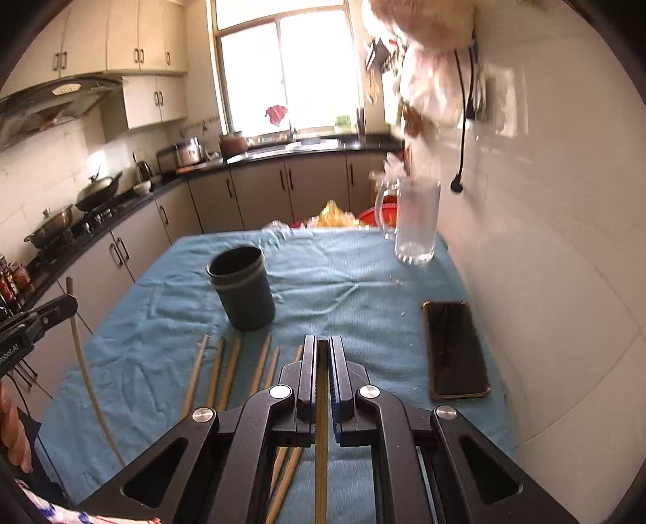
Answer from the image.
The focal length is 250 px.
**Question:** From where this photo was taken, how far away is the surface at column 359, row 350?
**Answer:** It's roughly 30.7 centimetres from the lens.

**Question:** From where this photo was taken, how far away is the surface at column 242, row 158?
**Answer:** It's roughly 149.0 centimetres from the lens.

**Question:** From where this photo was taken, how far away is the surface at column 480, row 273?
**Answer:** It's roughly 50.9 centimetres from the lens.

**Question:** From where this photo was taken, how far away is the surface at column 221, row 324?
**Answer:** It's roughly 36.6 centimetres from the lens.

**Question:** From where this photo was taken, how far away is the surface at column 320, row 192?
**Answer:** It's roughly 145.5 centimetres from the lens.

